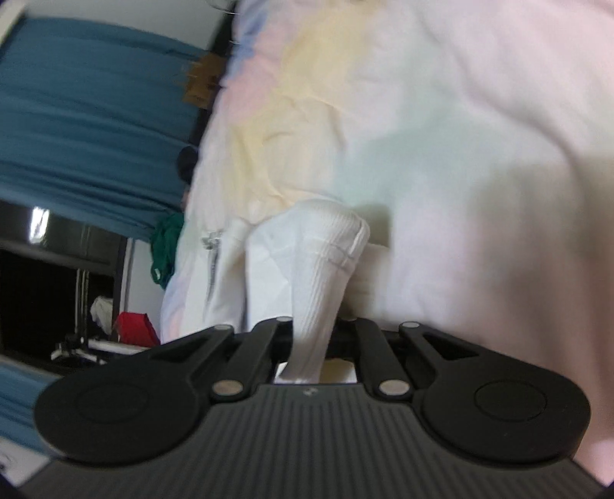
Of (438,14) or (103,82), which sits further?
(103,82)

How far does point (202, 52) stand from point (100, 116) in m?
0.801

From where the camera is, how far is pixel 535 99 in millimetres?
81

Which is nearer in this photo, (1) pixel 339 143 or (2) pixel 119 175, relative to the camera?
(1) pixel 339 143

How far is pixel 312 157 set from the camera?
22.7cm

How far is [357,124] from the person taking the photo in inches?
7.41

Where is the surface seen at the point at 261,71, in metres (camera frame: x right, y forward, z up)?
(-0.084, 0.402, 0.283)

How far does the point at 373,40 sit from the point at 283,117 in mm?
133

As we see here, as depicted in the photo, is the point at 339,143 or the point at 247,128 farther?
the point at 247,128

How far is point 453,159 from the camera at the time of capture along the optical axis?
4.85 inches

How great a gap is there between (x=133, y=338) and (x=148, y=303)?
1.340ft

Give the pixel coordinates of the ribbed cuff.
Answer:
(326,253)

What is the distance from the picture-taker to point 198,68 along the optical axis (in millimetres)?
1270

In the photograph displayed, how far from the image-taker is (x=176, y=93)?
1462 mm

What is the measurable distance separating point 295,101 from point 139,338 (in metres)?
1.395

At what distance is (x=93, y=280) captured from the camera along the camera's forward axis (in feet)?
4.964

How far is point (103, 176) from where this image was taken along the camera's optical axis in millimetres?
1273

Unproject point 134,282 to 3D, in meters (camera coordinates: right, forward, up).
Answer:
(-1.100, 1.508, -0.236)
